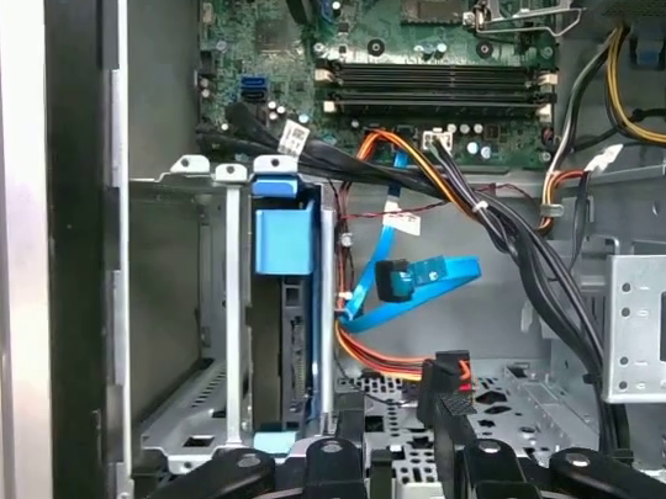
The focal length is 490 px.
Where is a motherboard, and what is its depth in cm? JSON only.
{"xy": [339, 27], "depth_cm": 33.1}
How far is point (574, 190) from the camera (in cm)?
30.0
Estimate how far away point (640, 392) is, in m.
0.20
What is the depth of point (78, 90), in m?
0.18
